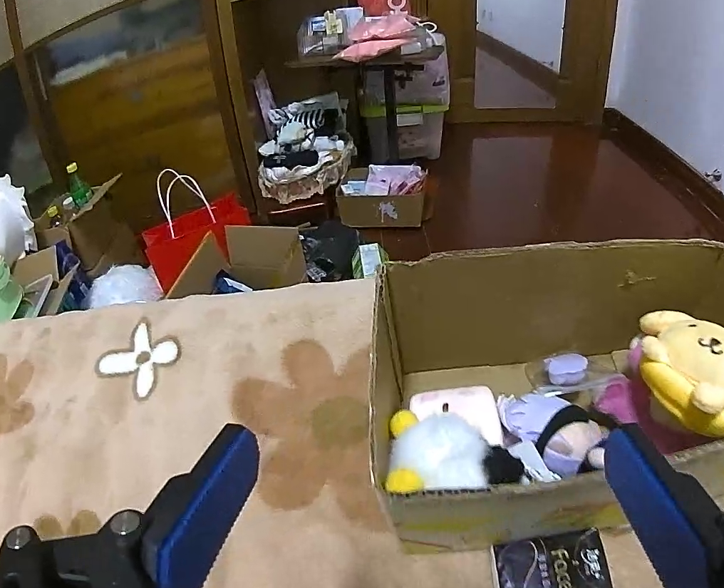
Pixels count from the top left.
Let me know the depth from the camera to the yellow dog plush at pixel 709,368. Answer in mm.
That's 173 millimetres.

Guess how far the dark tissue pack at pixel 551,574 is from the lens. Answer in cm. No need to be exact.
About 19 centimetres.

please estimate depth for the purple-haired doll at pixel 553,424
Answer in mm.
217 millimetres or so.

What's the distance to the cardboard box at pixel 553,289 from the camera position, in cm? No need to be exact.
Roughly 27 centimetres.

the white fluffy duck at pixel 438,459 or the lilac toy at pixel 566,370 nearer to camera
The closer one is the white fluffy duck.

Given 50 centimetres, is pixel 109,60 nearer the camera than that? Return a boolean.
False

